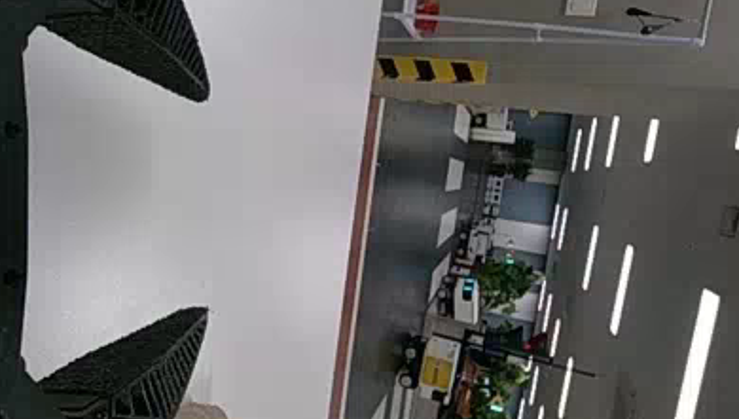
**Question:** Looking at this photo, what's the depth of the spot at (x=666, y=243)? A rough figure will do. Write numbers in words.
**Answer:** four hundred fifty-four centimetres

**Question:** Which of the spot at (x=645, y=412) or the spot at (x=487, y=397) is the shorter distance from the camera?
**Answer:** the spot at (x=645, y=412)

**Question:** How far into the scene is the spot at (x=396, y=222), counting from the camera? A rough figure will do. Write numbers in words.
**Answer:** four hundred seventeen centimetres

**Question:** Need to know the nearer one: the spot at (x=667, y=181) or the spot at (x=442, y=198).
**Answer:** the spot at (x=667, y=181)

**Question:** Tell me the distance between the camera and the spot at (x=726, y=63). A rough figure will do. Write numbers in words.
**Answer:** one hundred sixty-one centimetres

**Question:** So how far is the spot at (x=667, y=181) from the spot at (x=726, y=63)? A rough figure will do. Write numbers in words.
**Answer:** three hundred seventy-eight centimetres

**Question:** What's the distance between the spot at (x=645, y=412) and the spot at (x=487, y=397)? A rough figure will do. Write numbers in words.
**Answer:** five hundred seventy-two centimetres

